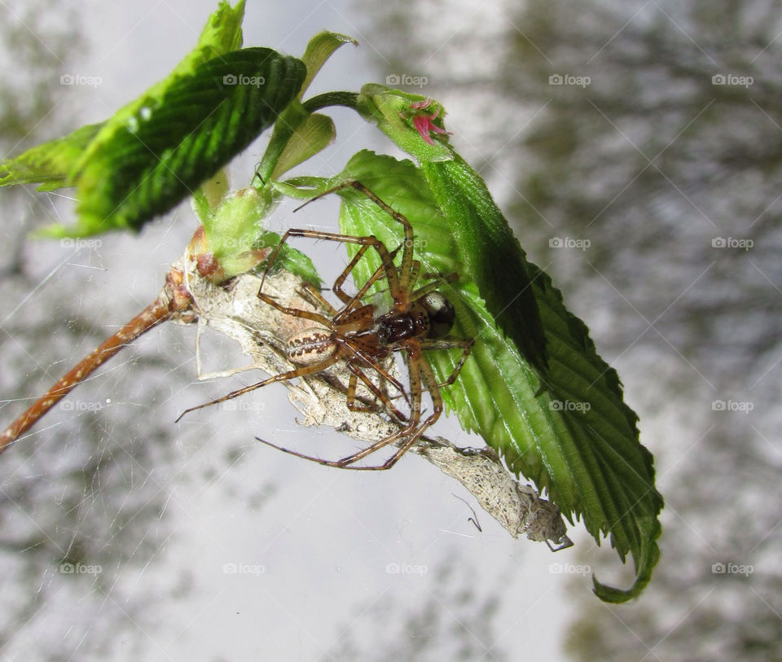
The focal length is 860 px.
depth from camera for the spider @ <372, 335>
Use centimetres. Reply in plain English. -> The camera is separated from the spider @ <372, 335> by 5.5 cm.
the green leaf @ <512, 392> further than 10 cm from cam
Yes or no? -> No.
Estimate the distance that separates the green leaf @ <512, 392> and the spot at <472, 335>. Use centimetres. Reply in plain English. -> The green leaf @ <512, 392> and the spot at <472, 335> sit about 0.4 cm from each other.
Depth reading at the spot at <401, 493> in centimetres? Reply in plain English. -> The spot at <401, 493> sits 6.1 cm from the camera.
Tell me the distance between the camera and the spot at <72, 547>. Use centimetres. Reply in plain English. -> The z-distance from the camera to the spot at <72, 547> is 6.7 cm.
